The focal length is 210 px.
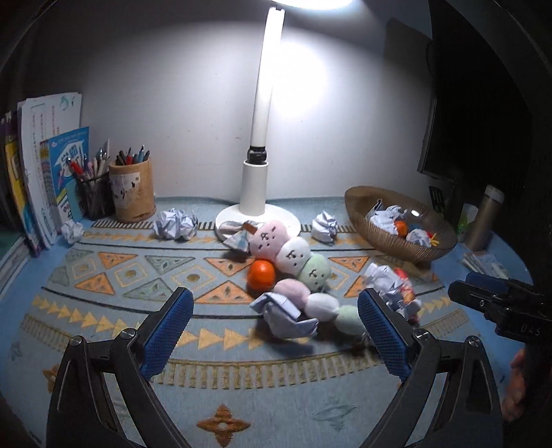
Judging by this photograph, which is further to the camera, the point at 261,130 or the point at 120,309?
the point at 261,130

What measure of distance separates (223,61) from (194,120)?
0.137 meters

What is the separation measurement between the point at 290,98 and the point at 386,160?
282 millimetres

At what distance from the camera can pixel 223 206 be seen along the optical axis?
0.458m

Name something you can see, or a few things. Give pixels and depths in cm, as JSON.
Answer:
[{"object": "paper wad", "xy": [285, 315], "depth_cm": 18.3}]

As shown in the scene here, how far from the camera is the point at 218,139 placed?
0.399 meters

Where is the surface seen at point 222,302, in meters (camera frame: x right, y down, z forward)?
(-0.063, 0.089, 0.244)

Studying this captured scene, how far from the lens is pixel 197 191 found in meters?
0.451

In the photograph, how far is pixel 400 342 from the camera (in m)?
0.063

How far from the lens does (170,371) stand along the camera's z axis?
154 mm

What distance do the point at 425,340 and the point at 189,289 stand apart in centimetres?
26.1

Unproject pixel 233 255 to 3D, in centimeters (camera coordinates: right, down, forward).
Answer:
(-6.3, 3.9, 32.5)

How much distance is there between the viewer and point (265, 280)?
0.250 m

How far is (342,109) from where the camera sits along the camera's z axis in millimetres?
392

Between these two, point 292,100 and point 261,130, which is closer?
point 261,130

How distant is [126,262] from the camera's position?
272mm

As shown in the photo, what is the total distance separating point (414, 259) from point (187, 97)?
0.524m

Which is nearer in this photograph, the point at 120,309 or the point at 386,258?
the point at 120,309
